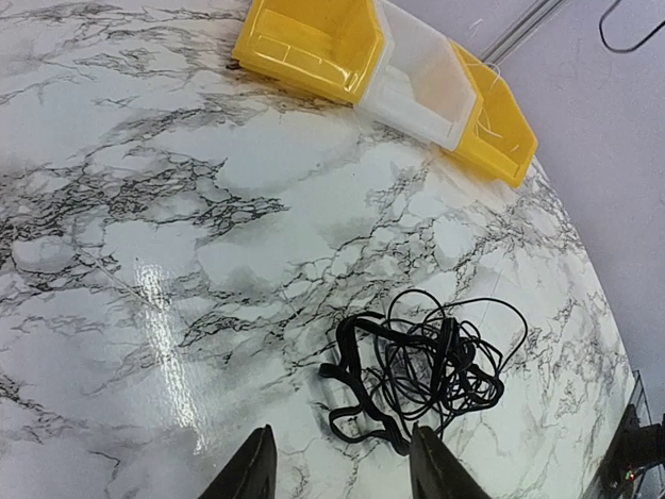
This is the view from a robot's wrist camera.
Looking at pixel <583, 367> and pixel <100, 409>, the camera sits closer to pixel <100, 409>.
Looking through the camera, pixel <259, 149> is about 26 centimetres away.
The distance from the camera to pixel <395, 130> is 37 centimetres.
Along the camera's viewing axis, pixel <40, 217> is 16 centimetres out.
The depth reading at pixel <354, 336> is 22 centimetres.
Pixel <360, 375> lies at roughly 21 centimetres from the camera.
